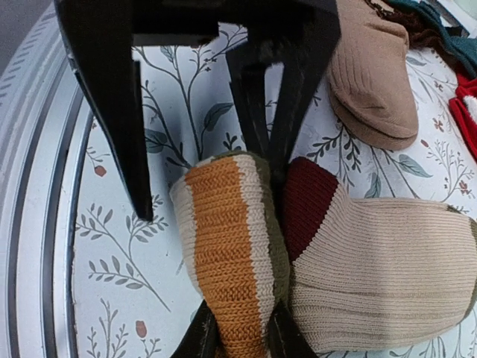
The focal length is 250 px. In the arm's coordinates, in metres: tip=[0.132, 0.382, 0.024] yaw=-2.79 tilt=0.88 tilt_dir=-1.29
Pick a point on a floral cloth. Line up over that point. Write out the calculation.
Floral cloth: pixel (136, 298)
Going straight down, the gripper lands at: (243, 307)
Gap right in the picture ≈ -0.049 m
Gap up in the picture ≈ 0.001 m
Picture right, in the arm's axes = (cos(yaw), sin(yaw)) = (cos(-2.79), sin(-2.79)) = (-0.939, -0.344)
Picture up, in the arm's axes = (-sin(yaw), cos(yaw)) = (0.344, -0.939)
Move = gap right × picture right + gap up × picture up = -0.049 × (-0.939, -0.344) + 0.001 × (0.344, -0.939) = (0.046, 0.016) m
New position = tip + move = (0.132, 0.382) + (0.046, 0.016) = (0.178, 0.398) m
Distance to move = √(0.046² + 0.016²) = 0.049 m
Lined up already (within 0.02 m)? 0.049 ≥ 0.02, so no
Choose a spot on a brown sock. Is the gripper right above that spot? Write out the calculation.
Brown sock: pixel (368, 78)
Going straight down, the gripper lands at: (243, 307)
Gap right in the picture ≈ 0.100 m
Gap up in the picture ≈ 0.144 m
Picture right, in the arm's axes = (cos(yaw), sin(yaw)) = (cos(-2.79), sin(-2.79)) = (-0.939, -0.344)
Picture up, in the arm's axes = (-sin(yaw), cos(yaw)) = (0.344, -0.939)
Move = gap right × picture right + gap up × picture up = 0.100 × (-0.939, -0.344) + 0.144 × (0.344, -0.939) = (-0.044, -0.170) m
New position = tip + move = (0.132, 0.382) + (-0.044, -0.170) = (0.088, 0.212) m
Distance to move = √((-0.044)² + (-0.170)²) = 0.176 m
Lined up (within 0.02 m)? 0.176 ≥ 0.02, so no
